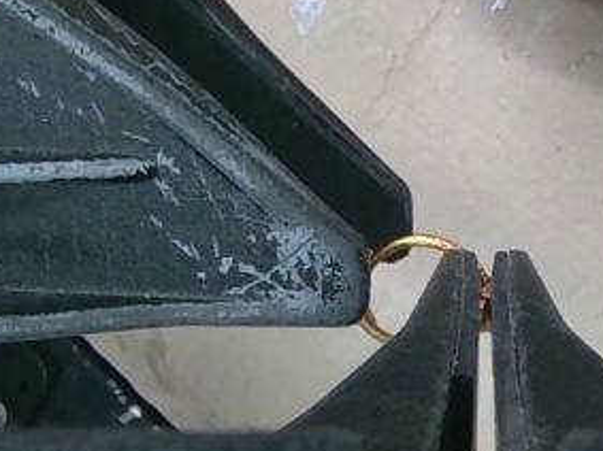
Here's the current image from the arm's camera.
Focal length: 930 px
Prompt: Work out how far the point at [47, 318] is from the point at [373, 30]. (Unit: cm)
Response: 25.7cm

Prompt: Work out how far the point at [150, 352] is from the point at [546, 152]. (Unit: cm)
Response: 19.7cm

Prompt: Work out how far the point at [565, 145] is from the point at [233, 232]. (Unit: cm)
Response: 22.4cm

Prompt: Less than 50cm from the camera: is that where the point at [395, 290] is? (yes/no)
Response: yes

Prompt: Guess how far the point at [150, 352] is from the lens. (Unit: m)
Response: 0.428m

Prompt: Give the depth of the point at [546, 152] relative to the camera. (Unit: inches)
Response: 13.2in

